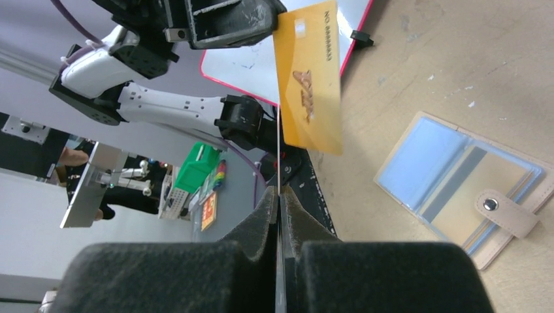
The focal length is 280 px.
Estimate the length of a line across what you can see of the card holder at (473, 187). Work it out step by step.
Physical size ≈ 16.5 cm
Edge pixels: (401, 138), (531, 228)
Apparent size = √((531 − 401)² + (228 − 138)²) = 158 px
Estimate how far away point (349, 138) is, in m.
0.444
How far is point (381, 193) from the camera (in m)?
0.357
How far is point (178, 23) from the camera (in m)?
0.225
